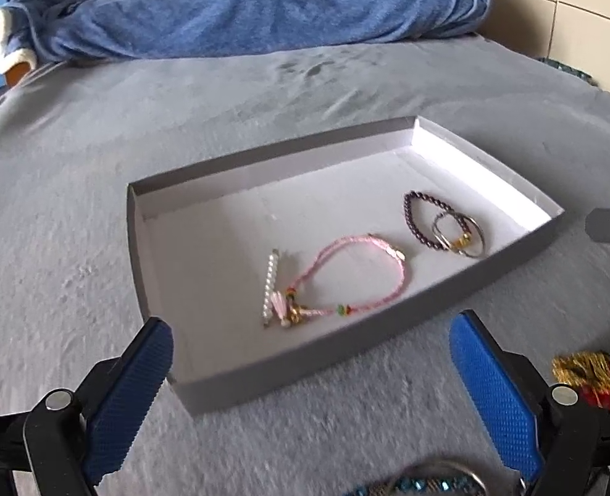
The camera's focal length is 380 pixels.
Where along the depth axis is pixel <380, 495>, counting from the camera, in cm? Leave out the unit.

14.3

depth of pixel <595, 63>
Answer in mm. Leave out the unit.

990

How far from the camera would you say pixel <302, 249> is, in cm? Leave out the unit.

26.9

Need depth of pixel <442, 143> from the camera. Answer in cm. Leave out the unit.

34.6

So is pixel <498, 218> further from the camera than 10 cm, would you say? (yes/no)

yes

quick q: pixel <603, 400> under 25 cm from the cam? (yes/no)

yes

